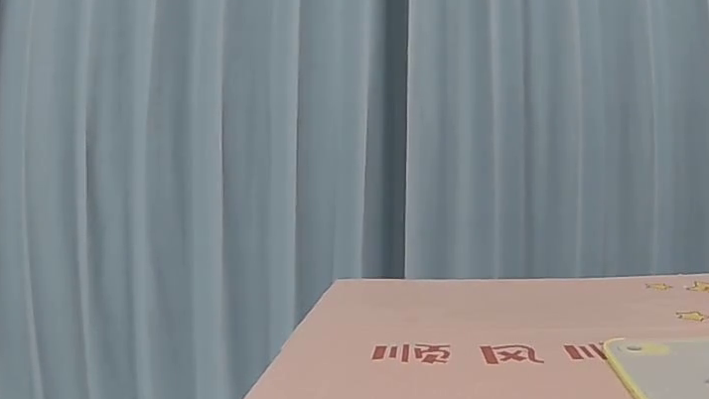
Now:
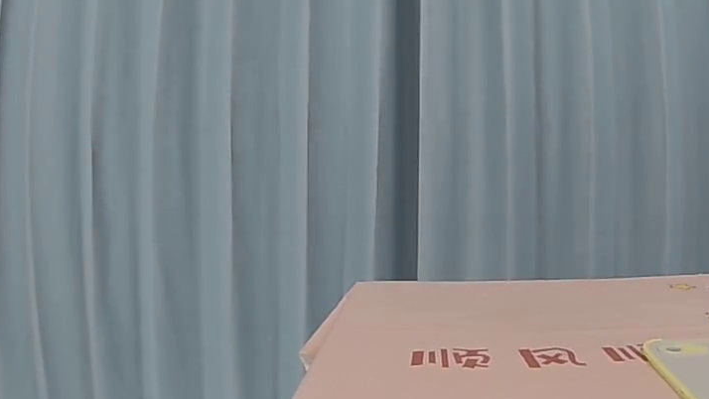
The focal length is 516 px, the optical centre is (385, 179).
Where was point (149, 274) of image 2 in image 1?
[141, 271]
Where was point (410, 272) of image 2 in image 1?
[397, 270]
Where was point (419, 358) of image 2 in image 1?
[381, 353]
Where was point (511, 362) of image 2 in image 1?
[471, 358]
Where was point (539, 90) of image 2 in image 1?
[527, 91]
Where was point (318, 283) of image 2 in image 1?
[307, 281]
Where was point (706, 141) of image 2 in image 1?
[695, 142]
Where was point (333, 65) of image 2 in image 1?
[322, 65]
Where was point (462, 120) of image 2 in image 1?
[450, 120]
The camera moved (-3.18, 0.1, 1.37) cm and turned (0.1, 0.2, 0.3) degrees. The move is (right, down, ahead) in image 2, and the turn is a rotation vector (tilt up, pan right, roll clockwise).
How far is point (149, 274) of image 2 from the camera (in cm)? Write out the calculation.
In image 1: (141, 271)
Lens distortion: too large to triangulate
Depth ≈ 125.4 cm
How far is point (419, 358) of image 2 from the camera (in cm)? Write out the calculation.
In image 1: (381, 353)
Lens distortion: small
Without the rotation = (381, 353) rotated by (-0.1, -0.2, -0.3) degrees = (380, 354)
Parallax in x = 380 - 419 = -39 px
Pixels from centre = 380 - 385 = -5 px
Depth = (focal length × move right - pixels from centre × move ahead) / parallax = (516 × (-3.18) - (-5) × 1.37) / (-39) = (-1640.88 - (-6.85)) / (-39) = -1634.03 / (-39) = 41.9 cm
